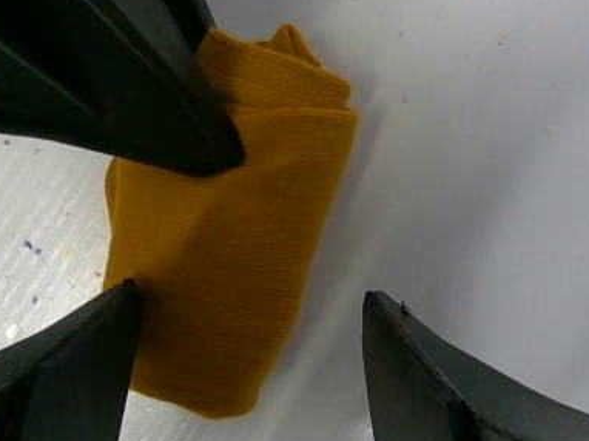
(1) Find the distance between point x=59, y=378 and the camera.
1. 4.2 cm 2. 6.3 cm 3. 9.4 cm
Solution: 3.
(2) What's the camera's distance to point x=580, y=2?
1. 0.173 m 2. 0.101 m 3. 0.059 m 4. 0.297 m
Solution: 1.
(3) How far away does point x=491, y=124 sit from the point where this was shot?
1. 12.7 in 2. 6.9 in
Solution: 2.
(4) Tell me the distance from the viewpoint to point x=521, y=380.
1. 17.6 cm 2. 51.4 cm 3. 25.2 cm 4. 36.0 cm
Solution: 1.
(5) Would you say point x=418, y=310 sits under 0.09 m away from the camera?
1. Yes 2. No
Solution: 2.
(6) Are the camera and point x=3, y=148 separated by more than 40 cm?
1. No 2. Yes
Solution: 1.
